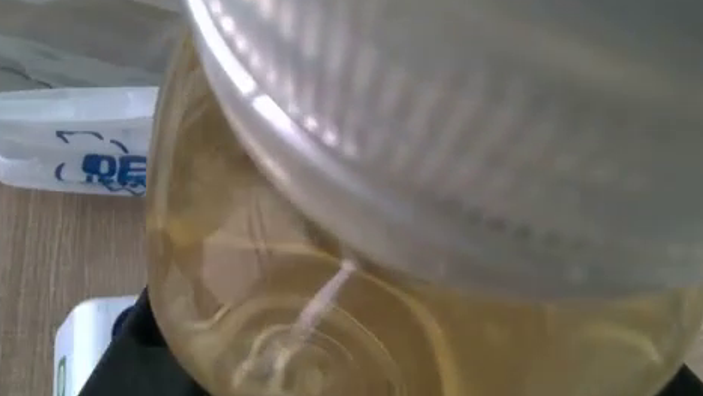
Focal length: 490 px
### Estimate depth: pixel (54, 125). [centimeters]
22.0 cm.

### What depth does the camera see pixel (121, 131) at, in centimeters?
Around 23.4 cm.

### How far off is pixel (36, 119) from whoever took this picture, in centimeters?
Roughly 21.7 cm.

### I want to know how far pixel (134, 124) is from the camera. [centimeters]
Roughly 23.2 cm from the viewpoint.

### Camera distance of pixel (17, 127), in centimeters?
Maybe 21.9 cm.

